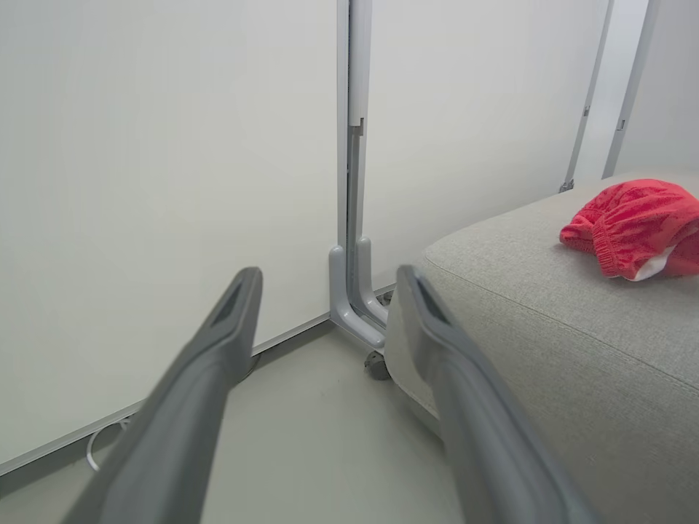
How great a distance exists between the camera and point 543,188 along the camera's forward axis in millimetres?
1315

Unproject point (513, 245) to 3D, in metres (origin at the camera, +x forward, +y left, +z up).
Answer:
(0.499, -0.229, 0.023)

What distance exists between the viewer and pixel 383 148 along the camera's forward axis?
75.6 centimetres

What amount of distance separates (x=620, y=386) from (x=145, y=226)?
604 millimetres

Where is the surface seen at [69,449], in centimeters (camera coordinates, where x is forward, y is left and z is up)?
(59.3, 48.5, -32.6)

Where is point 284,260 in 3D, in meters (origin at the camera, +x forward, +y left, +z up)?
(0.702, 0.128, 0.003)

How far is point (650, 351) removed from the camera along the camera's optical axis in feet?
1.075

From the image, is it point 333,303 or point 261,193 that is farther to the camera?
point 333,303

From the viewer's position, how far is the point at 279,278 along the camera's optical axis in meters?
0.710

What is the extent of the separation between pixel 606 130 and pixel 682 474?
1.385 meters

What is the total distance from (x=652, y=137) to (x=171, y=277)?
5.054 ft

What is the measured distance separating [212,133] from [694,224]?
59.2 centimetres

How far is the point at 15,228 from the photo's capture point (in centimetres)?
41.4

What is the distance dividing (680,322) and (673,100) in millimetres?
1209

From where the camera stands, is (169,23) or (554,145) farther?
(554,145)

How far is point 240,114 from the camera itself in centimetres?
54.3

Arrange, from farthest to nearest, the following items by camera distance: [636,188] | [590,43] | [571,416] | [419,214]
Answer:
[590,43] > [419,214] > [636,188] > [571,416]

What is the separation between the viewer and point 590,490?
0.359 meters

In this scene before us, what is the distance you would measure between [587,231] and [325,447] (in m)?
0.522

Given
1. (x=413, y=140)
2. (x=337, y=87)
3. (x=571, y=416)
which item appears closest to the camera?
(x=571, y=416)

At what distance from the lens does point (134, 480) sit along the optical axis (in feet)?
0.173

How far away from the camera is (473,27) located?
786 millimetres
